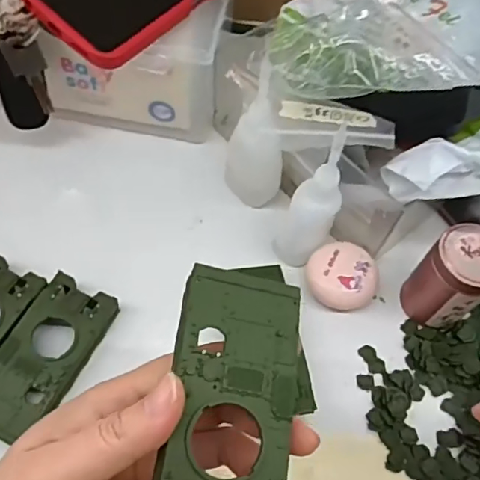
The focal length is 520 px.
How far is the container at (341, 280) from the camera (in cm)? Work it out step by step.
Opposite edges: (304, 275), (378, 275)
Actual span ≈ 5.1 cm
Span in the image = 378 - 304 = 74 px
Depth = focal length · actual span / span in the image = 520 · 5.1 / 74 = 35.8 cm
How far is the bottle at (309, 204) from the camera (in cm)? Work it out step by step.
Opposite edges: (345, 127), (285, 263)
Actual span ≈ 9.5 cm
Span in the image = √((345 - 285)² + (263 - 127)²) = 149 px
Depth = focal length · actual span / span in the image = 520 · 9.5 / 149 = 33.2 cm
